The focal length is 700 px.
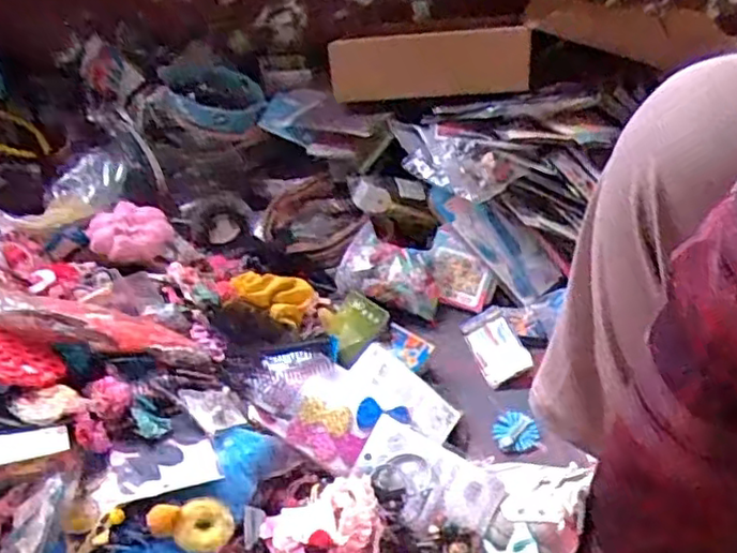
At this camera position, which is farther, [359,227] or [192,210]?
[192,210]

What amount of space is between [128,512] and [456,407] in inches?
14.64

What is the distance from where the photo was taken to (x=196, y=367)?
743 mm

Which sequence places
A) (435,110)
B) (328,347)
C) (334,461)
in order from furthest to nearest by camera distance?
(435,110)
(328,347)
(334,461)

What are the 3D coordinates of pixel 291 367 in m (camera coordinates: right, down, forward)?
(-0.082, 0.097, 0.757)

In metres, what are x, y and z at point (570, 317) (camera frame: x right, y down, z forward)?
(0.150, 0.031, 0.524)

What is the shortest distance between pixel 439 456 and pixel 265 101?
677mm

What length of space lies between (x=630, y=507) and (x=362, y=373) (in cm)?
41.4

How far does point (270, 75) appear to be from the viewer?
1222 millimetres

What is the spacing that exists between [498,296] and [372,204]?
0.719 ft

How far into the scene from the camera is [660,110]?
39.4cm

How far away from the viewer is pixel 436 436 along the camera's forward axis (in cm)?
75.0

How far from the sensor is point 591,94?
0.981 m

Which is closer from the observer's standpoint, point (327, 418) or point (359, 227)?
point (327, 418)

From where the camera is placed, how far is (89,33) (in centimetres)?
130.7

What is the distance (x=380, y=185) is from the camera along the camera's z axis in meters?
0.984

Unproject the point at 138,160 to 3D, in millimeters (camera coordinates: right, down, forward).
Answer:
(-344, -174, 1054)

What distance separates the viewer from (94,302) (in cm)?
73.8

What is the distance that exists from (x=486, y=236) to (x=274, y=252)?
28.2cm

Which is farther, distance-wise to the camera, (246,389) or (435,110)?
(435,110)

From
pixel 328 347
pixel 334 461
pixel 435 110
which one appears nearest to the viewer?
pixel 334 461

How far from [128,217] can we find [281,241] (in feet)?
0.664

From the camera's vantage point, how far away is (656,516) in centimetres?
36.4
